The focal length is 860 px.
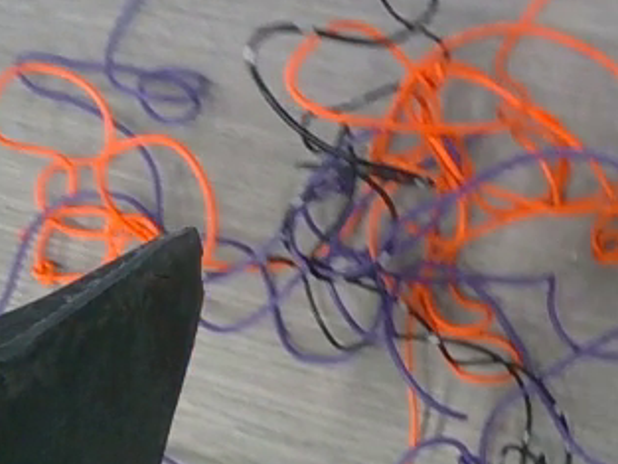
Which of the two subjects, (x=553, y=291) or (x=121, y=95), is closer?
(x=553, y=291)

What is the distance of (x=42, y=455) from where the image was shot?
10.2 cm

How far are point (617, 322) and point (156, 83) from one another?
164mm

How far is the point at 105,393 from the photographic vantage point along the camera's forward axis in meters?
0.118

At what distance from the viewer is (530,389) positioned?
24.4 centimetres

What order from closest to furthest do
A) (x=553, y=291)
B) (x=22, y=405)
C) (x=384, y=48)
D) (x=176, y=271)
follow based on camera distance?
(x=22, y=405) < (x=176, y=271) < (x=553, y=291) < (x=384, y=48)

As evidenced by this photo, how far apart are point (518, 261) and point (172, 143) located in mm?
117

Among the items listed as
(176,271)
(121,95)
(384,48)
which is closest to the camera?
(176,271)

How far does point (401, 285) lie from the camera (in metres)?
0.257

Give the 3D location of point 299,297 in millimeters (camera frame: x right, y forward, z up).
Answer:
(-2, 268, -20)

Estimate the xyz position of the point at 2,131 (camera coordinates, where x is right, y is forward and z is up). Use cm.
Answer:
(-10.1, 30.5, 3.5)

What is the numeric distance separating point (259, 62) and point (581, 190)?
0.359 feet

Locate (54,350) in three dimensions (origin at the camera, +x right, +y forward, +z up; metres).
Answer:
(-0.028, 0.104, -0.013)

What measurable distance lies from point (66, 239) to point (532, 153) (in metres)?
0.153

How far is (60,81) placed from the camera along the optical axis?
29.9 centimetres

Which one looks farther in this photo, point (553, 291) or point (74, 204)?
point (74, 204)

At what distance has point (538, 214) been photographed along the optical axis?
0.245m

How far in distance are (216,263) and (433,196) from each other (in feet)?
0.235

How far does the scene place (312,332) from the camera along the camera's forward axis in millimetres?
266

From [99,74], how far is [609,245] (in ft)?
0.571

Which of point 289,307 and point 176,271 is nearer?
point 176,271

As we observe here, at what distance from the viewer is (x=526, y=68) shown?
0.248m

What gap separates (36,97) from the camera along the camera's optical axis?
30.1 cm
